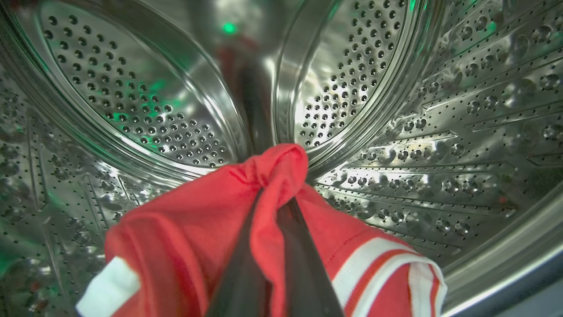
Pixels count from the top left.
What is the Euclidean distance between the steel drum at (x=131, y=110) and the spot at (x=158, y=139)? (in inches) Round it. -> 2 inches
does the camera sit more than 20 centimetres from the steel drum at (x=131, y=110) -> yes
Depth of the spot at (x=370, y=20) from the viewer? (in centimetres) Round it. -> 29 centimetres
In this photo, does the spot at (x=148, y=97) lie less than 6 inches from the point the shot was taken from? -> no
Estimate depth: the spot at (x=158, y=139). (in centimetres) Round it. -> 35 centimetres
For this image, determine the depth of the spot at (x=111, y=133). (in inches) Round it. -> 13 inches
